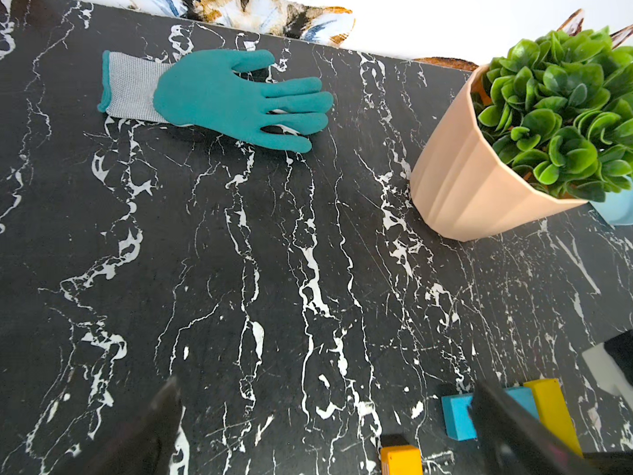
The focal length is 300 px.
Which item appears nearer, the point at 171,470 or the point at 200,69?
the point at 171,470

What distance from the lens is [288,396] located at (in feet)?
0.786

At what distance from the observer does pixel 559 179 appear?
219 millimetres

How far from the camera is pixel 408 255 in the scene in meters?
0.310

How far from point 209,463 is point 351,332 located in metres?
0.136

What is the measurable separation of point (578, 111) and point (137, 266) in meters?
0.348

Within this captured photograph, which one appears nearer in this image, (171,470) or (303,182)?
(171,470)

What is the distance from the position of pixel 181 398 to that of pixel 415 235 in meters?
0.253

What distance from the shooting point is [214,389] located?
0.230m

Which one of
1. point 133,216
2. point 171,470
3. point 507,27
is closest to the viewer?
point 171,470

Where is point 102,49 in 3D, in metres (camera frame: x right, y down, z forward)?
(-0.219, -0.182, 0.312)

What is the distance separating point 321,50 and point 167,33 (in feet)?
0.602

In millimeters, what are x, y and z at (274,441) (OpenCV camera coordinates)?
(-31, 141, 227)

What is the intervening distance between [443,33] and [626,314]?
431 millimetres

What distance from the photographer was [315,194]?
31.0 centimetres

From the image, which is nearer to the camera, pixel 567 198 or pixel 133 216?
pixel 567 198

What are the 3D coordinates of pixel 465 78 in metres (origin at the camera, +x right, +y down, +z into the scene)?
(0.234, -0.233, 0.449)

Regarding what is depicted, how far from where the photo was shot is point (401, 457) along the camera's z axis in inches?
9.04

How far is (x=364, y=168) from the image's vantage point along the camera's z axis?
337mm

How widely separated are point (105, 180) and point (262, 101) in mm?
160

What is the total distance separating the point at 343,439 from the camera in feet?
0.780

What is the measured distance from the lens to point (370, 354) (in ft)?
0.870

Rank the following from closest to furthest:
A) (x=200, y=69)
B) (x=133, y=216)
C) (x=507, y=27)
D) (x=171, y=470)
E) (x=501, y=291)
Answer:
(x=171, y=470) → (x=133, y=216) → (x=200, y=69) → (x=501, y=291) → (x=507, y=27)
